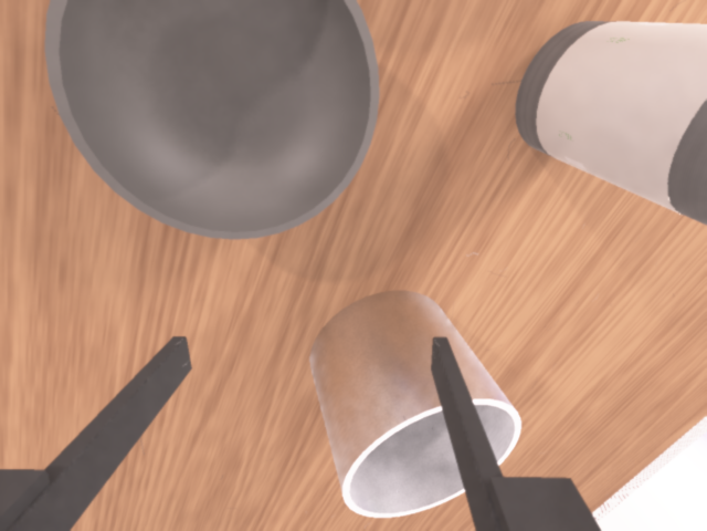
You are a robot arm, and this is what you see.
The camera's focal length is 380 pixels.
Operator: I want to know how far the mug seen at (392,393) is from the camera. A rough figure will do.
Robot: About 161 mm.
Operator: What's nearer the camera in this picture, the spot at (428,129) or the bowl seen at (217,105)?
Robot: The bowl seen at (217,105) is closer.
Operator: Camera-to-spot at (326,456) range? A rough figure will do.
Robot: The camera is 286 mm from the spot at (326,456).
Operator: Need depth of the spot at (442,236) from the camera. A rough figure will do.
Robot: Around 203 mm.
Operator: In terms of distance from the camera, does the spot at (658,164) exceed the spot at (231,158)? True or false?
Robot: false
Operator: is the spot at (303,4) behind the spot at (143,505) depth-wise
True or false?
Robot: false
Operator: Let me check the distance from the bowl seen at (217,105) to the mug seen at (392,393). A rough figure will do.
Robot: Looks like 131 mm.
